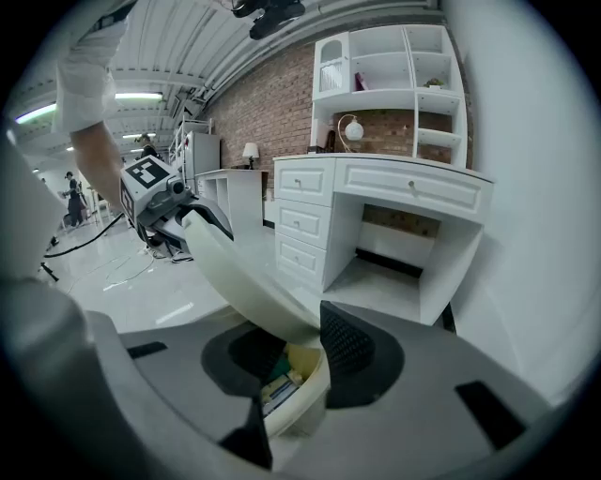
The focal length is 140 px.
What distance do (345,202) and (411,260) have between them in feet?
2.61

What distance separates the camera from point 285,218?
0.84m

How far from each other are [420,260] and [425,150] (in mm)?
837

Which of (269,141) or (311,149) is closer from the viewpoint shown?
(311,149)

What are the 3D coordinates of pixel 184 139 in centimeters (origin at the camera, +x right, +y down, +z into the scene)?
(-235.7, -188.5, 199.7)

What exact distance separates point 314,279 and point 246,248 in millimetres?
778

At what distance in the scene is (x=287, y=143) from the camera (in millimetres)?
1446

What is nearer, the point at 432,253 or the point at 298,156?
the point at 298,156

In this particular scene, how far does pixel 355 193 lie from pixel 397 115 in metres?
0.93

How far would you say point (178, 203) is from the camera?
181 millimetres

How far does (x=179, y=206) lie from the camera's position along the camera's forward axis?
0.602ft

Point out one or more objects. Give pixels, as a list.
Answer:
- lid (239, 271)

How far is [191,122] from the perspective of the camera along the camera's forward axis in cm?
195.9

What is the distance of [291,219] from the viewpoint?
2.640ft

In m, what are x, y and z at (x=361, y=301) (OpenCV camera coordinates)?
(0.346, 0.406, 0.774)

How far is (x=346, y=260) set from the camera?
1087 mm

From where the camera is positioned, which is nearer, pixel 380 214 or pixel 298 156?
pixel 298 156

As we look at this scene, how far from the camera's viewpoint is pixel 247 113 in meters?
1.68
